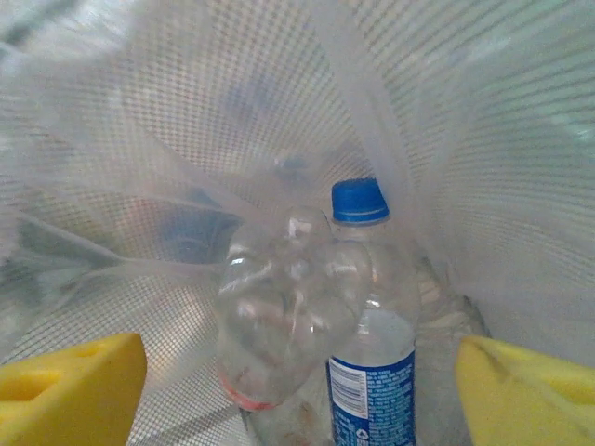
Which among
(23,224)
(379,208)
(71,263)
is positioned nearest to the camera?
(23,224)

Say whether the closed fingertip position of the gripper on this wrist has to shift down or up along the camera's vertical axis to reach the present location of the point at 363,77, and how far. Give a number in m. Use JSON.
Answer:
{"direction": "up", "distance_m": 0.080}

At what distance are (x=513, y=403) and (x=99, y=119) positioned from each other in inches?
5.91

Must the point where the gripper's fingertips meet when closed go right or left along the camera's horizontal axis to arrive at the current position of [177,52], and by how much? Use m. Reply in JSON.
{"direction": "left", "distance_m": 0.040}

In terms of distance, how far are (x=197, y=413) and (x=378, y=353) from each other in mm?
151

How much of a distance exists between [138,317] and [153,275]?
2.9 cm

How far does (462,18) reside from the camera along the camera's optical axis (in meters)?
0.083

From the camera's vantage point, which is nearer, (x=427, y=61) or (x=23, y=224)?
(x=427, y=61)

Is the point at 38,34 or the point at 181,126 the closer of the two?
the point at 38,34

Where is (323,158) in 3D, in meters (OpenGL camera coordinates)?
(0.014, 0.032, -0.184)

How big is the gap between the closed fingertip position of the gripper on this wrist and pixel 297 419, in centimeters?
25.1

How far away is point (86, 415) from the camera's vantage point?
0.231ft

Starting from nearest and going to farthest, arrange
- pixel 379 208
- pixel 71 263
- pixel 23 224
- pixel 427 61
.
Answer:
1. pixel 427 61
2. pixel 23 224
3. pixel 71 263
4. pixel 379 208

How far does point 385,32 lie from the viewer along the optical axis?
99mm

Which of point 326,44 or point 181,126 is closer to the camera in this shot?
point 326,44

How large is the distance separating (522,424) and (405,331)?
0.143 meters

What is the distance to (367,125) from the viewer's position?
0.134 metres

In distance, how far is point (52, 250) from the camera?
161 millimetres

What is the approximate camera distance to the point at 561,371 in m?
0.073

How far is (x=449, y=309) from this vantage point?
0.299 metres

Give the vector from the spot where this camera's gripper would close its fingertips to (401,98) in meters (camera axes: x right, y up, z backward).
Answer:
(0.034, 0.075, -0.027)

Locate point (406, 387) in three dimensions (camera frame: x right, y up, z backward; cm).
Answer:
(6.4, -9.5, -20.8)

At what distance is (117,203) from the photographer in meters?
0.171

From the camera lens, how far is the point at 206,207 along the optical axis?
20.7 cm

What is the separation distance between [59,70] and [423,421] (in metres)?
0.316

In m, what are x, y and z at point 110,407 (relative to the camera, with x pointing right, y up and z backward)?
(-0.040, -0.040, -0.079)
